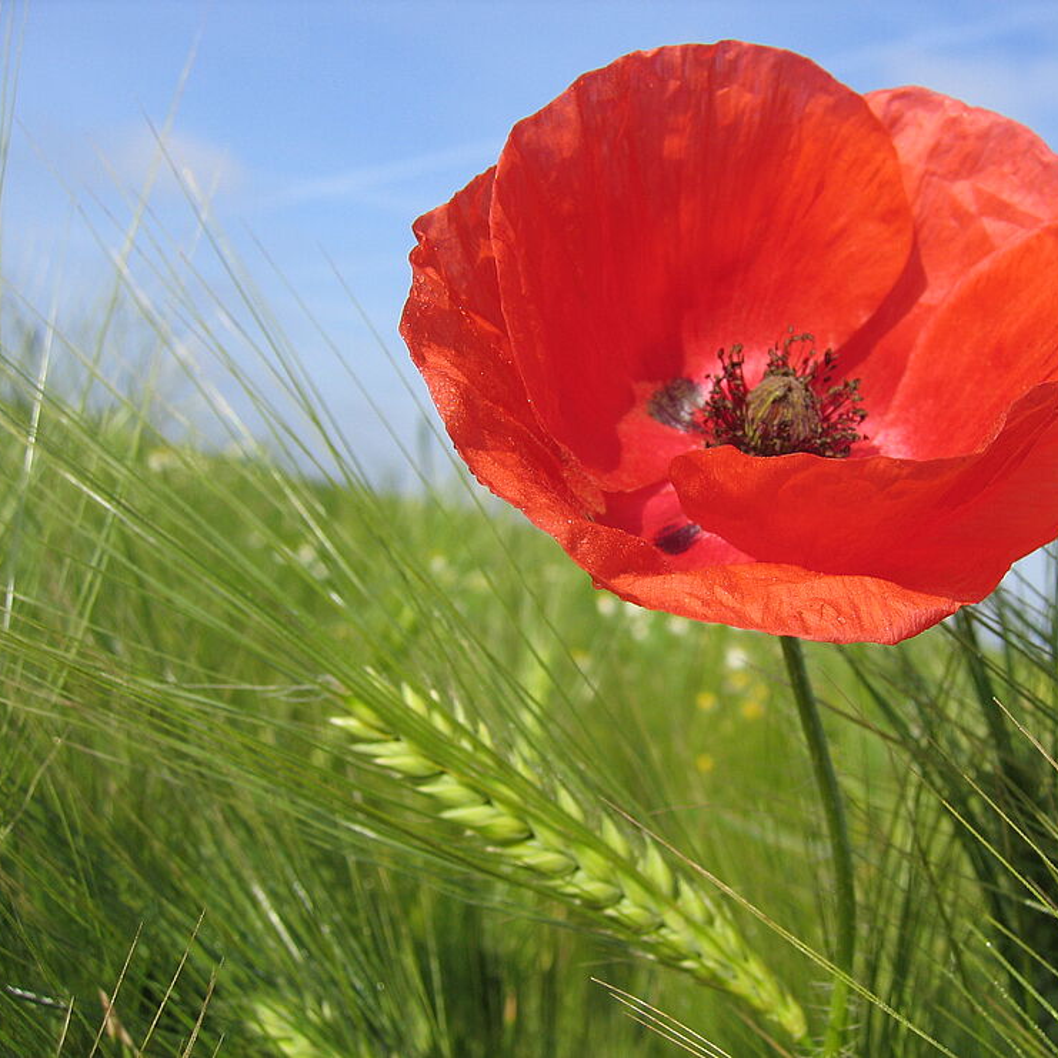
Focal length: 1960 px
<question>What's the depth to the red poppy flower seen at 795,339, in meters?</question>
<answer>The depth of the red poppy flower seen at 795,339 is 0.202 meters.</answer>
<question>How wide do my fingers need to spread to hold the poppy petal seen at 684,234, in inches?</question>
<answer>In reality, the poppy petal seen at 684,234 is 1.7 inches wide.</answer>
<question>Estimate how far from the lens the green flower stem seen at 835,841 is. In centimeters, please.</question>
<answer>The green flower stem seen at 835,841 sits 17.6 centimeters from the camera.</answer>
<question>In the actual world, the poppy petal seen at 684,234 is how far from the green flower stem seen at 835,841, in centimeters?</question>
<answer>The poppy petal seen at 684,234 and the green flower stem seen at 835,841 are 6.4 centimeters apart.</answer>
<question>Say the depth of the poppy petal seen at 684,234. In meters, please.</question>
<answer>The estimated depth of the poppy petal seen at 684,234 from the camera is 0.200 meters.</answer>
